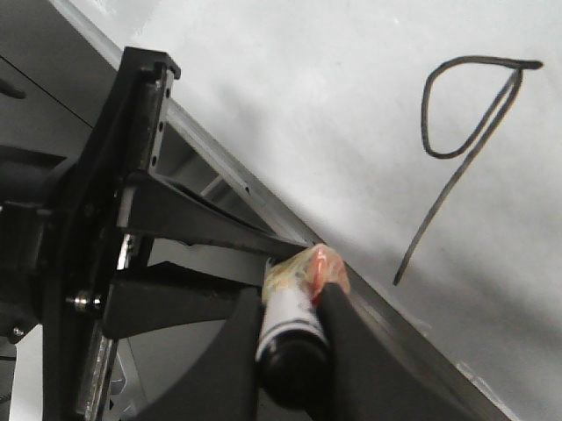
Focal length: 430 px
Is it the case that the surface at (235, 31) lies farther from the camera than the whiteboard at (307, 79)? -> yes
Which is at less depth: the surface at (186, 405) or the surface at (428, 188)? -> surface at (186, 405)
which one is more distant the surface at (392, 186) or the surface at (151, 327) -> surface at (392, 186)
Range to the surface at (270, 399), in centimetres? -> 9.2
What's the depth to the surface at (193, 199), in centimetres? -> 17.4
